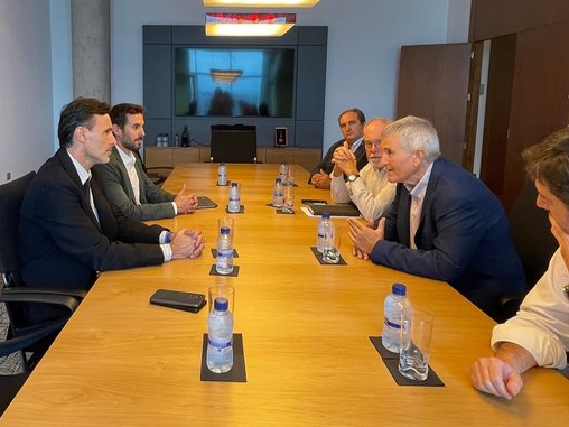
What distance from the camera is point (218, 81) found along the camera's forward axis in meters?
7.44

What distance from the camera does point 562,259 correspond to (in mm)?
1459

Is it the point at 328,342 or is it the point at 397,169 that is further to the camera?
the point at 397,169

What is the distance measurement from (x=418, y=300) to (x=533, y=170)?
59cm

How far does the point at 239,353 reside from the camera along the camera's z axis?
1.33 m

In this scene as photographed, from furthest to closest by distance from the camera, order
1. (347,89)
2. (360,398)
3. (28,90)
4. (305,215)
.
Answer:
(347,89) > (28,90) > (305,215) > (360,398)

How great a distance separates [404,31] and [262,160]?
270 centimetres

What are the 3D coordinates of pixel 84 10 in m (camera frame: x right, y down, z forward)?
(-2.34, -2.37, 6.18)

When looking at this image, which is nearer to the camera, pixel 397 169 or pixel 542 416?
pixel 542 416

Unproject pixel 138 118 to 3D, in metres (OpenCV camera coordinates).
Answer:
(-1.02, -0.66, 3.75)

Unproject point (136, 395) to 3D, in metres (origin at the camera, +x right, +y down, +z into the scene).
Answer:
(-0.30, 0.37, 1.11)

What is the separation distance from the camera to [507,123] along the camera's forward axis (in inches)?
278

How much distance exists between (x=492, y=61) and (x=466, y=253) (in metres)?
6.14

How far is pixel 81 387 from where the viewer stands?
1116mm

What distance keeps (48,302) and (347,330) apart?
0.96m

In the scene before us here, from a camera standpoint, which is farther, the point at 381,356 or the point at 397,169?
the point at 397,169

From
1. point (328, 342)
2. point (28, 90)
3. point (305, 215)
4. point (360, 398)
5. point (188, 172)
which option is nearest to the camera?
point (360, 398)

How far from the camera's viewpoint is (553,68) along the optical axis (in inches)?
228

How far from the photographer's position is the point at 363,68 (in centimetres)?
786

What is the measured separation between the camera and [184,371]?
4.01 ft

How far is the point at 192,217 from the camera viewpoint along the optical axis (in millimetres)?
2943

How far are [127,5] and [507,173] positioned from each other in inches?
202

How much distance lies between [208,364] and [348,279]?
810 millimetres
